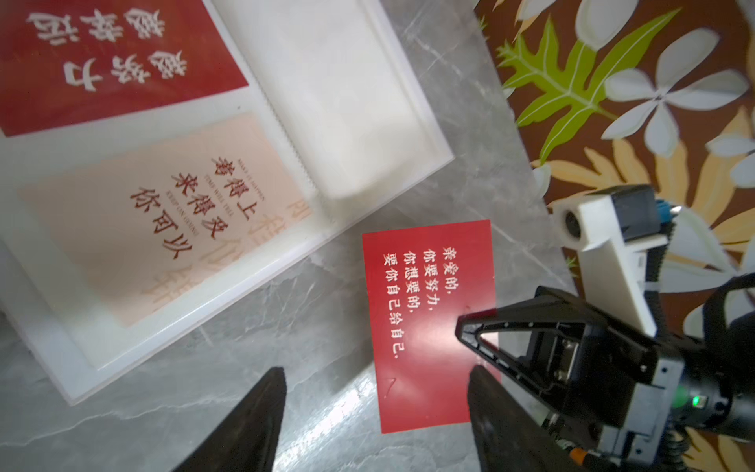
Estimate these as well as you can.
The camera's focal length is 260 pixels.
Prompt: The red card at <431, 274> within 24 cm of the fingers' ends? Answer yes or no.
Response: yes

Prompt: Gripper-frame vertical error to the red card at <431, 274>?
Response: down: 2.6 cm

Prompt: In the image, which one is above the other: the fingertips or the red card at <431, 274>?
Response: the red card at <431, 274>

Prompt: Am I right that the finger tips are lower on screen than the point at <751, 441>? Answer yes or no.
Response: no

